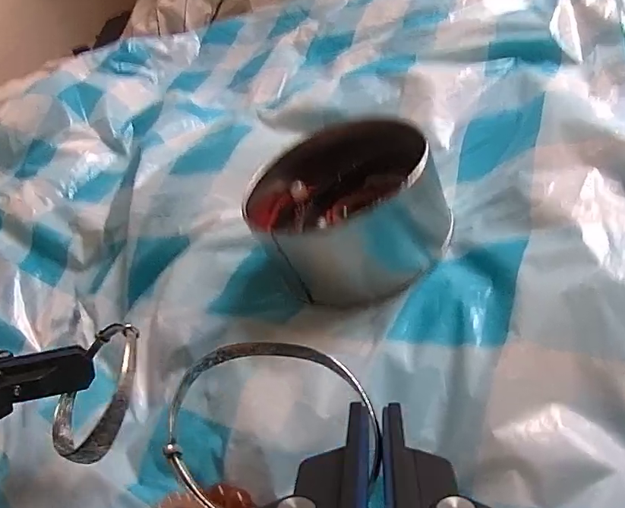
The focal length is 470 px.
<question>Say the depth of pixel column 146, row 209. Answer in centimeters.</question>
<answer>About 34.4 cm</answer>
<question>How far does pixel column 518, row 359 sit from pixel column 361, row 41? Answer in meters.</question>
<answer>About 0.407 m</answer>
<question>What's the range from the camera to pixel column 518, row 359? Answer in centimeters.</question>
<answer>About 14.9 cm</answer>
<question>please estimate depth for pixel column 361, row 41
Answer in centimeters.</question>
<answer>About 45.9 cm</answer>
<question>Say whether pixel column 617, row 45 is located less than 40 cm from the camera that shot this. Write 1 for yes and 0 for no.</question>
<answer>1</answer>
